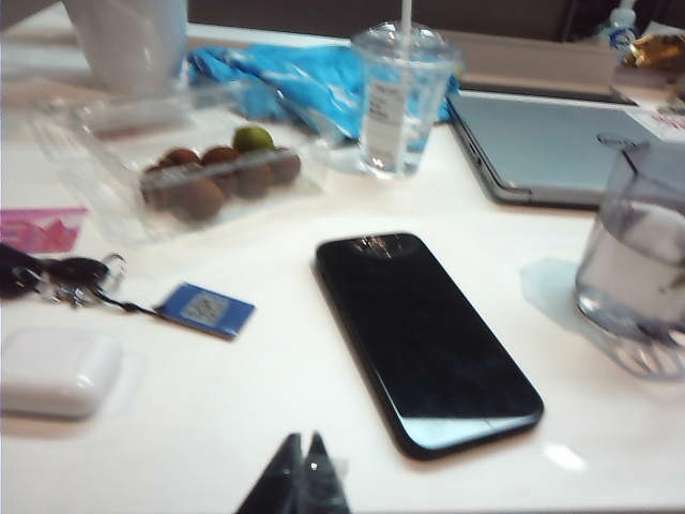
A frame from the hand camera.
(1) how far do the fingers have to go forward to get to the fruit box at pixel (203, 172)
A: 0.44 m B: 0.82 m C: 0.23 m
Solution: C: 0.23 m
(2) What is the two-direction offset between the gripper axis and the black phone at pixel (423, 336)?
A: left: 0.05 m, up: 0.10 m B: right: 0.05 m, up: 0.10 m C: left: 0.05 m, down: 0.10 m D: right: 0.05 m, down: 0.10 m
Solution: D: right: 0.05 m, down: 0.10 m
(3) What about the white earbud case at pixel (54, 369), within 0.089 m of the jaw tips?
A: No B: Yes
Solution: A: No
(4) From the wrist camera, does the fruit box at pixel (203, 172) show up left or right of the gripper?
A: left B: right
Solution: A: left
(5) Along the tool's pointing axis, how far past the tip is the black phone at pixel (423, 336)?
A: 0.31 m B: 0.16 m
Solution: B: 0.16 m
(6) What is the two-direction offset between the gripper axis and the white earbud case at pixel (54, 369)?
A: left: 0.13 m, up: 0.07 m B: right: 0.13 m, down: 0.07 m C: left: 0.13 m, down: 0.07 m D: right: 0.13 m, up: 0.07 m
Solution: C: left: 0.13 m, down: 0.07 m
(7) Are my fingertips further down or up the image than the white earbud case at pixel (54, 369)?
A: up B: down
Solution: B: down
